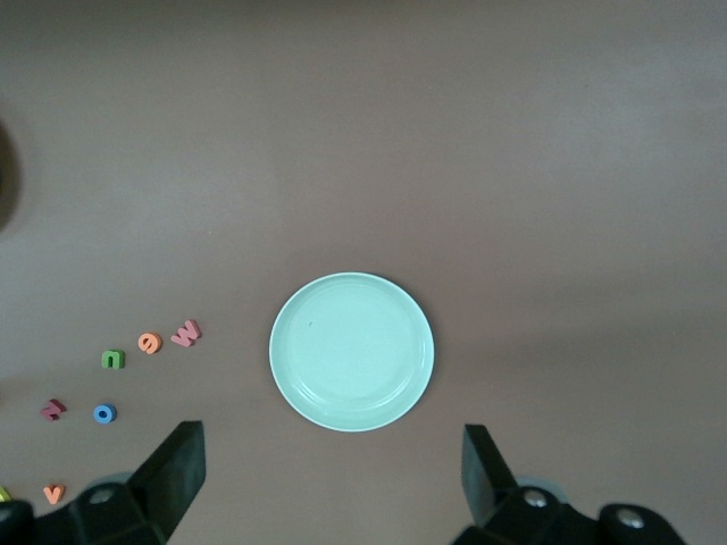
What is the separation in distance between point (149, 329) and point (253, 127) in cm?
28.8

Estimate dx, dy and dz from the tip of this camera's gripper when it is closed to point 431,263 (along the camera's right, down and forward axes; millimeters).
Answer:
(90, -72, 373)

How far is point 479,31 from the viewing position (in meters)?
0.502

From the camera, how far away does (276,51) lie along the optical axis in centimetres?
51.3

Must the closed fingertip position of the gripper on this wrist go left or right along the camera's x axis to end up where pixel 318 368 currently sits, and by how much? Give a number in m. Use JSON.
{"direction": "left", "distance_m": 0.049}

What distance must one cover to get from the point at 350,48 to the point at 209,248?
29.3 cm

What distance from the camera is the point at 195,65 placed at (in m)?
0.519

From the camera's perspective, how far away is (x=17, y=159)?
54.0cm

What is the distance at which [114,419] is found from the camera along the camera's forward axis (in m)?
0.577

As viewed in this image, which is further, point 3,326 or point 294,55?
point 3,326

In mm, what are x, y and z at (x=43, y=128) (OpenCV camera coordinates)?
(-396, -179, 534)

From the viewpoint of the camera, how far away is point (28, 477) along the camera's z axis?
592mm

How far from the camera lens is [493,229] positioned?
0.528m

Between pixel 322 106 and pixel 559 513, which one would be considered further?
pixel 322 106

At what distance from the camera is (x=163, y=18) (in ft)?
1.686

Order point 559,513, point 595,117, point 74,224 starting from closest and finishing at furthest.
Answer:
point 559,513 → point 595,117 → point 74,224

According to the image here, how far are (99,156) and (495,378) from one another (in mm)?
564

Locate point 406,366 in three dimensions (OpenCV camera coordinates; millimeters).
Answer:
(49, 114, 545)

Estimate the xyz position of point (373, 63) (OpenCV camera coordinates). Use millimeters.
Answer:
(8, -247, 510)

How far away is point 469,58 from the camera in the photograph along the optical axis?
50.6cm

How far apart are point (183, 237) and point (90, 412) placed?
270mm

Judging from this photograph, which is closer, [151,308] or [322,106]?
[322,106]

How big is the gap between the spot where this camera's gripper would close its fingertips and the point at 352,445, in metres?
0.437

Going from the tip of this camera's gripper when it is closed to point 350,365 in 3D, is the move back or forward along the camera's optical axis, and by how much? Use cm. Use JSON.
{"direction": "forward", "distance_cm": 38.7}

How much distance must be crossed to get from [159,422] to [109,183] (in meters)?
0.314

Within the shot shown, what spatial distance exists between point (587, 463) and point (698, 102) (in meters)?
0.455

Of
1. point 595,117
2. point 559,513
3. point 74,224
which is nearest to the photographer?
point 559,513
